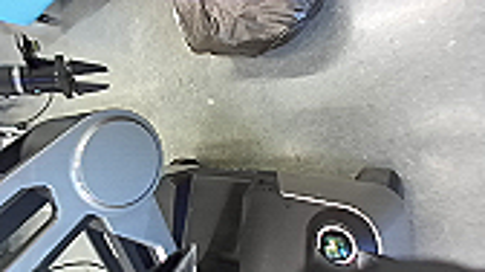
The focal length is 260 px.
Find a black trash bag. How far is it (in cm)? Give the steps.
Location: (229, 27)
Edges: (183, 27), (301, 27)
Size in the image = 301 - 183 = 118 px
Actual size ≈ 28.0 cm
Depth = focal length * actual size / size in the image = 260 * 28.0 / 118 = 61.7 cm
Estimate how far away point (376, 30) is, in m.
0.576
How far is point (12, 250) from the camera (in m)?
0.285
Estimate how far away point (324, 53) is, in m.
0.643
